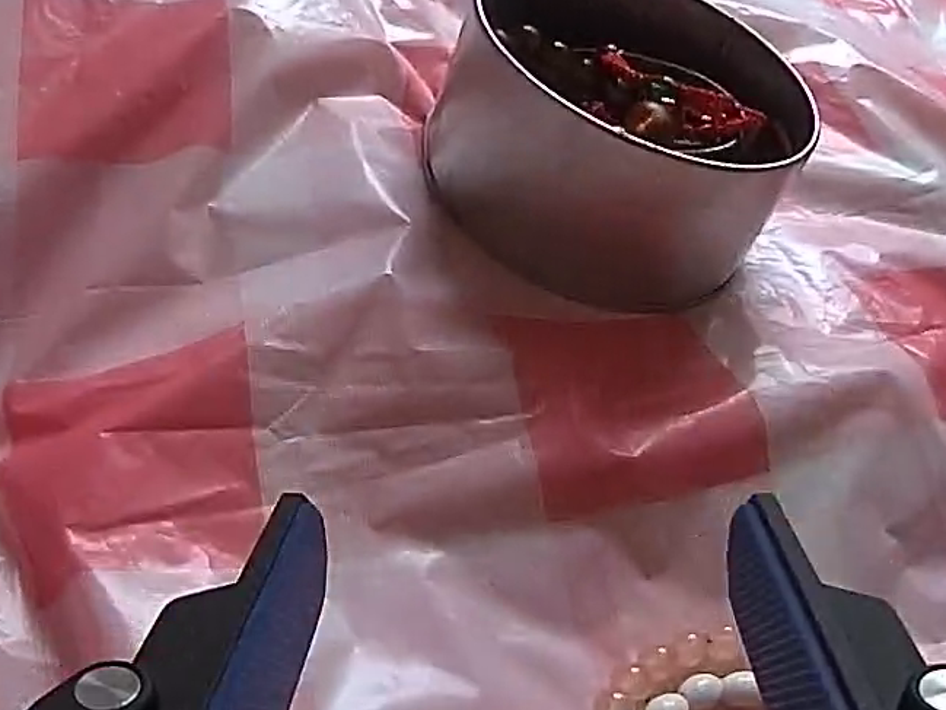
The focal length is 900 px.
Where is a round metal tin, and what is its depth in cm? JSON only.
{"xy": [585, 212], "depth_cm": 20.8}
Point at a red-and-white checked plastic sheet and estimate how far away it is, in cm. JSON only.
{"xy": [120, 445], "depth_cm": 15.8}
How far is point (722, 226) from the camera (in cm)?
21.5
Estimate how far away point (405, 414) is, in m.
0.180
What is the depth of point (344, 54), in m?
0.241
